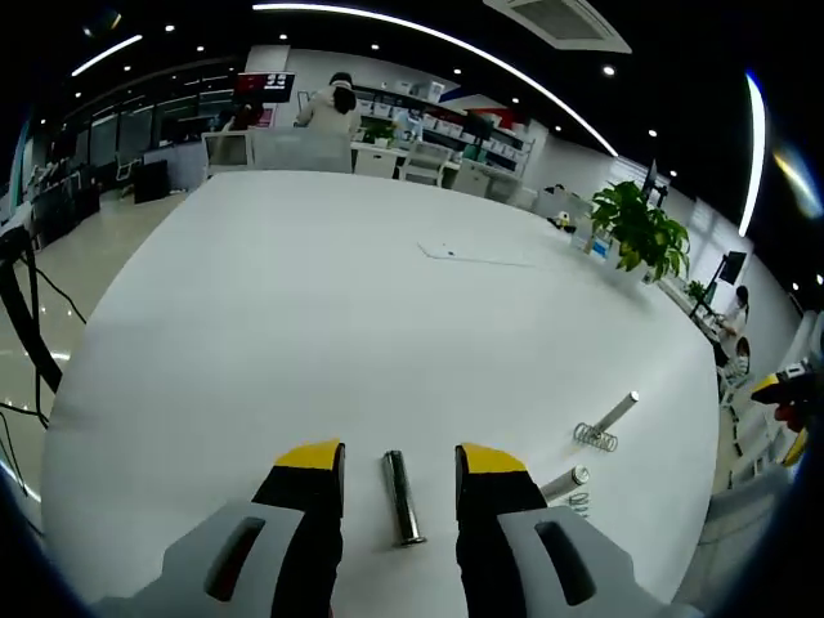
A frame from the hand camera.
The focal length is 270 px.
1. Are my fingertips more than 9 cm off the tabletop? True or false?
false
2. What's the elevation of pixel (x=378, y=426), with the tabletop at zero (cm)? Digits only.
0.0
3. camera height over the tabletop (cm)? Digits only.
15.9
